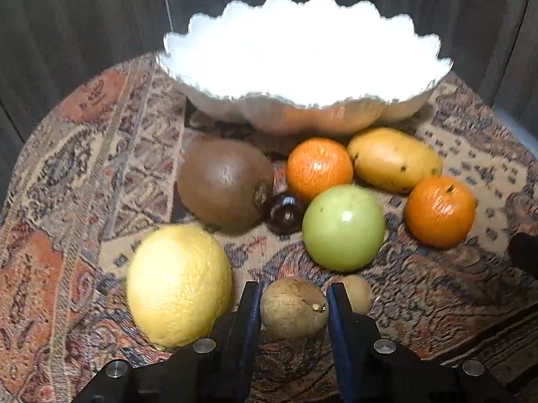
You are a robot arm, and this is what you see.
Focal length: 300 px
Operator: If the green apple is pushed straight away from the lemon, which way does the green apple slide in the image, right or left?
Robot: right
Operator: If you faced the camera, which of your ears, left or right, would be farther from the patterned cloth located at <92, 183>?
Robot: left
Operator: Which direction, right or left, is a sideways-moving arm going if it passes over the green apple before the lemon?
Robot: left
Operator: After a horizontal flip (left swapped with right), which half of the image would the part of the patterned cloth located at <92, 183> be in, right or left?
Robot: right
